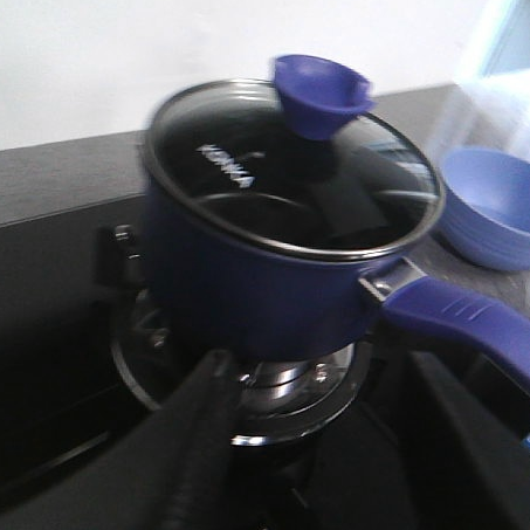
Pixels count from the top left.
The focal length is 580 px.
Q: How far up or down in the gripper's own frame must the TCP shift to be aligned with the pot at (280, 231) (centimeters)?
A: down 2.0cm
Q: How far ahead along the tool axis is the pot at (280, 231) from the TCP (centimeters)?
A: roughly 14.5cm
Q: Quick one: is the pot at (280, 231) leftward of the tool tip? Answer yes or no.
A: yes
